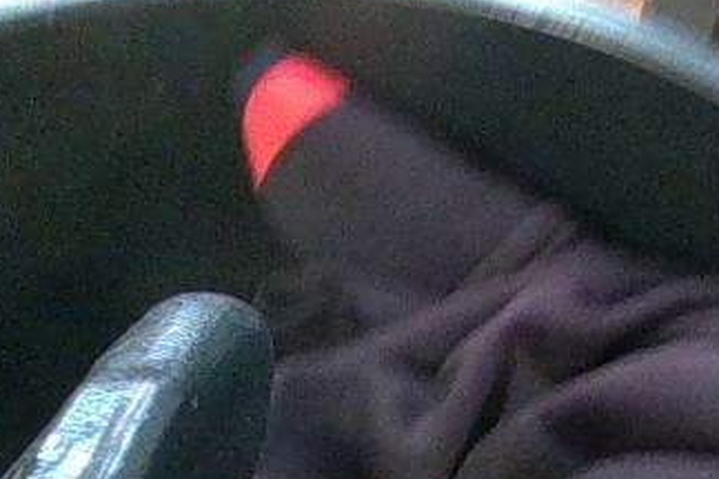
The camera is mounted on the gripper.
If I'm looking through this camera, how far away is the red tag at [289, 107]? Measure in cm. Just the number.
22.0

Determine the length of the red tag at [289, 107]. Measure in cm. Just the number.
2.9

